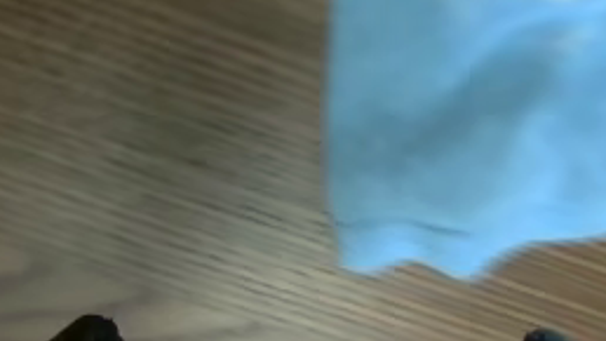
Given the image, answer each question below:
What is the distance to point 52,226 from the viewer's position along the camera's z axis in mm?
214

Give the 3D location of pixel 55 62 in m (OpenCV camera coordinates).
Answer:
(-0.062, -0.027, 0.191)

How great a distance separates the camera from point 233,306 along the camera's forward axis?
8.83 inches

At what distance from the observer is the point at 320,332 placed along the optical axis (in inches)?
8.95

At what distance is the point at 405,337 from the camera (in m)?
0.228

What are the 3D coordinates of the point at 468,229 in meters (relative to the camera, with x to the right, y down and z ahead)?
(0.045, 0.016, 0.209)

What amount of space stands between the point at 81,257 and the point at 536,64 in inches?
5.27

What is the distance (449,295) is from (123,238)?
3.65 inches

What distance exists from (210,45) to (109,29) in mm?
25

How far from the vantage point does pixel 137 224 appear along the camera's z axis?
0.212 metres

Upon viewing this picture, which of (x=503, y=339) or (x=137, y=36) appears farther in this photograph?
(x=503, y=339)

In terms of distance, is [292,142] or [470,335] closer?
[292,142]

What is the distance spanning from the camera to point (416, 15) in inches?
7.20

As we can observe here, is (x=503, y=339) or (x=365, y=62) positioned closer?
(x=365, y=62)

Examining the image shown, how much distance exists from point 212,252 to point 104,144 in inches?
1.67

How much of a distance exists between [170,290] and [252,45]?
0.077m

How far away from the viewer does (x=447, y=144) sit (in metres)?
0.198

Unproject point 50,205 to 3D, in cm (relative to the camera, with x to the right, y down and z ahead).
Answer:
(-6.8, 0.9, 21.1)

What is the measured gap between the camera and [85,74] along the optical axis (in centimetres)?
19.3

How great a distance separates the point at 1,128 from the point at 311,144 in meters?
0.081

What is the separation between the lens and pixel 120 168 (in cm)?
20.5
